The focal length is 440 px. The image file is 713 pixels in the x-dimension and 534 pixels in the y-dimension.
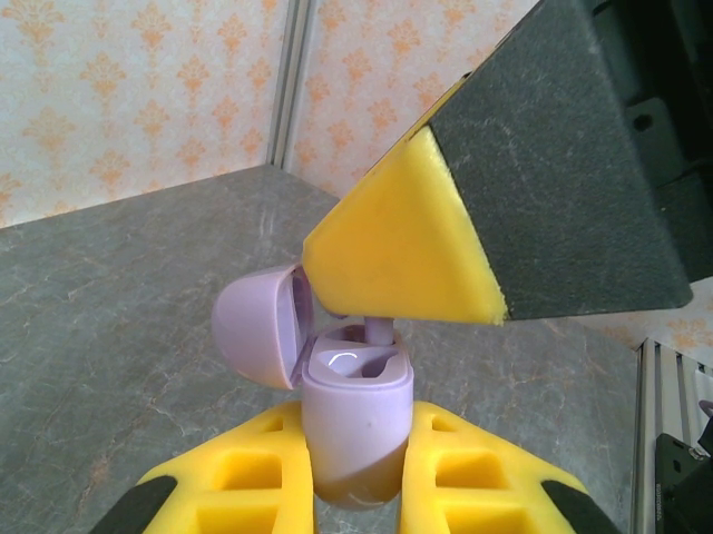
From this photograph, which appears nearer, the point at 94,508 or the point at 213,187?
the point at 94,508

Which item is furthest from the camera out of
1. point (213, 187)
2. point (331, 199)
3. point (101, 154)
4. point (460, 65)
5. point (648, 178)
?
point (331, 199)

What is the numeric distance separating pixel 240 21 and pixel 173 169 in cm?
25.7

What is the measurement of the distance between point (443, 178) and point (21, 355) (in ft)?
1.432

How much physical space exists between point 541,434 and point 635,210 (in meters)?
0.440

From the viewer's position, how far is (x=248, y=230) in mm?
634

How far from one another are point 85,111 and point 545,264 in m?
0.640

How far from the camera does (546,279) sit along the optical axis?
7.3 centimetres

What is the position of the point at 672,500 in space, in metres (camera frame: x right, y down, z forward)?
(0.294, 0.213, 0.398)

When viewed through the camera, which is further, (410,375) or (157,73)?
(157,73)

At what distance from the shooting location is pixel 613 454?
0.445 metres

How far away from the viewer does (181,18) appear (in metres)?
0.604

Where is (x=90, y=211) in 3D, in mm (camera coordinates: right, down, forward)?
(-346, -75, 579)

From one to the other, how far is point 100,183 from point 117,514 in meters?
0.666

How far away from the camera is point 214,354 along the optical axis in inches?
16.85

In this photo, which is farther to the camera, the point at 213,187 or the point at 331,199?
the point at 331,199

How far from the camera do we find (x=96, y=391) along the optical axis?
364 mm

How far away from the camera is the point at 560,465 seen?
1.366ft

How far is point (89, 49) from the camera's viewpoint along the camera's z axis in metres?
0.526

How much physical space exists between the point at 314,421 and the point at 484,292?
1.38 inches

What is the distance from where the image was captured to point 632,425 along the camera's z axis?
0.487m

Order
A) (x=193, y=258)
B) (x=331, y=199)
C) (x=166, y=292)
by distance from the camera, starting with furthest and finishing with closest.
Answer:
(x=331, y=199), (x=193, y=258), (x=166, y=292)

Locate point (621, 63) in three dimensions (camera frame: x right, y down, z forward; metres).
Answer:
(0.050, -0.038, 0.080)
